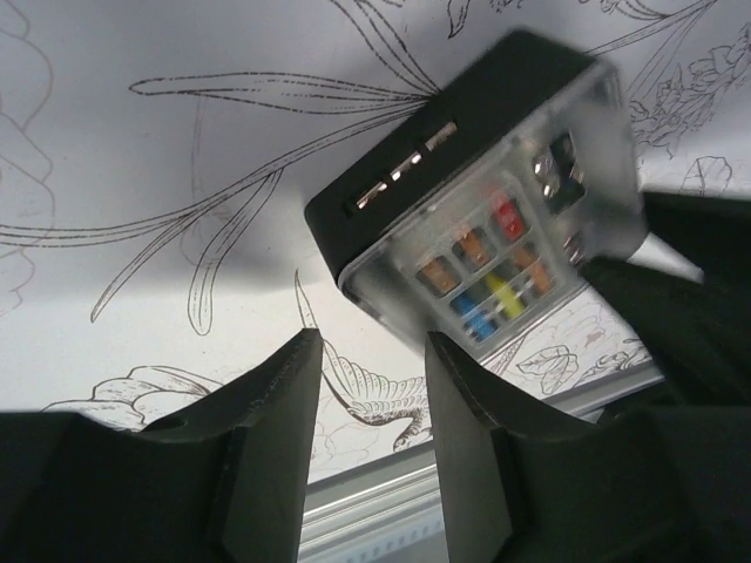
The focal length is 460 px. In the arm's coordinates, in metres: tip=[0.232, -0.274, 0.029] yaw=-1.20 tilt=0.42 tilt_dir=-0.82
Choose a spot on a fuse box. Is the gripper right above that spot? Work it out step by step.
Fuse box: pixel (458, 231)
Going straight down, the gripper lands at: (331, 287)
Error right in the picture ≈ 0.027 m
Error up in the picture ≈ 0.041 m
Picture right, in the arm's axes = (cos(yaw), sin(yaw)) = (cos(-1.20), sin(-1.20)) = (0.362, -0.932)
Picture up, in the arm's axes = (-sin(yaw), cos(yaw)) = (0.932, 0.362)
Move = error right × picture right + error up × picture up = 0.027 × (0.362, -0.932) + 0.041 × (0.932, 0.362) = (0.048, -0.010) m
New position = tip + move = (0.232, -0.274) + (0.048, -0.010) = (0.280, -0.284) m
Length of the move = √(0.048² + (-0.010)²) = 0.049 m
Lined up (within 0.02 m)? 0.049 ≥ 0.02, so no
